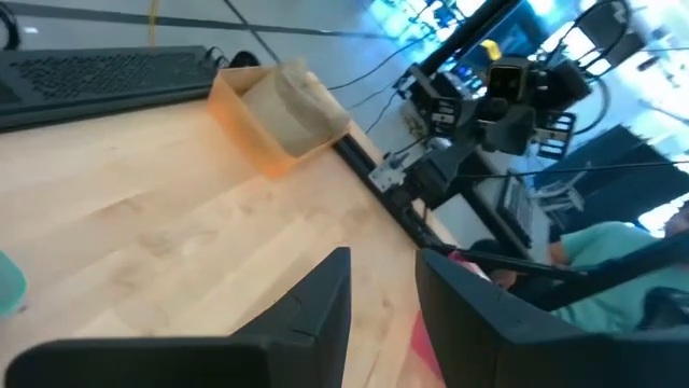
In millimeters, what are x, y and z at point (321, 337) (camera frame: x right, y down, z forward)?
(-4, 24, 60)

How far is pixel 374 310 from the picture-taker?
1.875 ft

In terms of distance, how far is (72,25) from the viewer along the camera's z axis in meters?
1.593

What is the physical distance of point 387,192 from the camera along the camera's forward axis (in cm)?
78.7

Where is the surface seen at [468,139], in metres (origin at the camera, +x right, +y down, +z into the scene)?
(0.169, -0.080, 0.483)

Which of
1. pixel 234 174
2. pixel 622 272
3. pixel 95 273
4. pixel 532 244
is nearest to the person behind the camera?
pixel 95 273

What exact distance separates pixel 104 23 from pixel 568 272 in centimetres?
221.0

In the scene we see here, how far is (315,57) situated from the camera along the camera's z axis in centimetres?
326.3

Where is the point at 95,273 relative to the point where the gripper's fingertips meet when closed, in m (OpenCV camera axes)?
(-0.256, 0.055, 0.227)

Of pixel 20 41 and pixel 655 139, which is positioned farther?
pixel 655 139

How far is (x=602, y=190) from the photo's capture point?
3.958 m

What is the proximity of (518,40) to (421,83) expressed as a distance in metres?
0.373

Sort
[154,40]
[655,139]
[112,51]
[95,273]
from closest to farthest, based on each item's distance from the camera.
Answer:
[95,273] < [112,51] < [154,40] < [655,139]

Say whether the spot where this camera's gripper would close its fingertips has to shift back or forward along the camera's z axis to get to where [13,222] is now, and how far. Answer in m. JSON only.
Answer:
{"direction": "forward", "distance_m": 0.206}

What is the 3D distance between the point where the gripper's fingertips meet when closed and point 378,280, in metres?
0.530

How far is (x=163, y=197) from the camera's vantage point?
431 millimetres

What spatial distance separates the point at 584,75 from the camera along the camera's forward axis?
0.450 metres

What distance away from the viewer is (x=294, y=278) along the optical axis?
0.498m

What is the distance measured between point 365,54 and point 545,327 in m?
4.559

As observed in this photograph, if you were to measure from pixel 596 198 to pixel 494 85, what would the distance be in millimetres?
4388

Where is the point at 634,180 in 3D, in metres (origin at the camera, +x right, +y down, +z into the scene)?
(3.162, -0.188, 3.790)

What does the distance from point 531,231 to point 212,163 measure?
1062 millimetres

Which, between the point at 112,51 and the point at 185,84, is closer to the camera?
the point at 185,84

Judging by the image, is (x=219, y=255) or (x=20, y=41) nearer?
(x=219, y=255)

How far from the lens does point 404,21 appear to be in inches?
177.80

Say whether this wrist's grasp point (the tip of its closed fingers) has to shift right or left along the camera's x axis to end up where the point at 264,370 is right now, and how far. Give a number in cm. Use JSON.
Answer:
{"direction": "left", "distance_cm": 1.9}

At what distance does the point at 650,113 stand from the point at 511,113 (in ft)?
16.581
